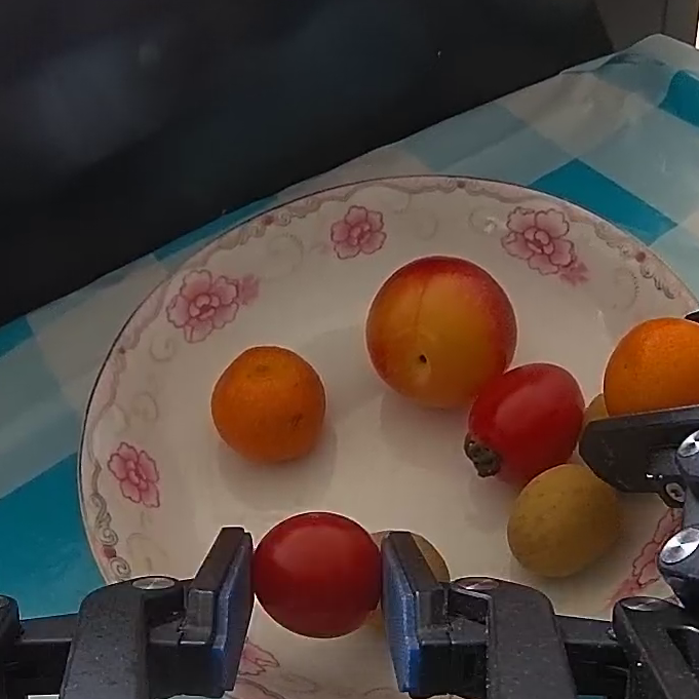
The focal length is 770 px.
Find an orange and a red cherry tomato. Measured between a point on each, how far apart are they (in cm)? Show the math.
Orange: pixel (677, 362), depth ≈ 14.7 cm
Red cherry tomato: pixel (317, 573), depth ≈ 13.5 cm
Gap across the image ≈ 8.4 cm
Depth gap = 14.7 - 13.5 = 1.2 cm
Distance = √(gap across the image² + depth gap²) = √(8.4² + 1.2²) = 8.5 cm
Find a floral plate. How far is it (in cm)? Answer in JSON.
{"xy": [161, 387], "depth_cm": 22.3}
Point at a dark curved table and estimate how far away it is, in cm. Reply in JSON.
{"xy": [18, 88], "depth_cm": 21.4}
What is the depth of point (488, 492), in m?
0.201
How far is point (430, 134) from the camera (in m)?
0.304
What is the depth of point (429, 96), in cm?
29.7
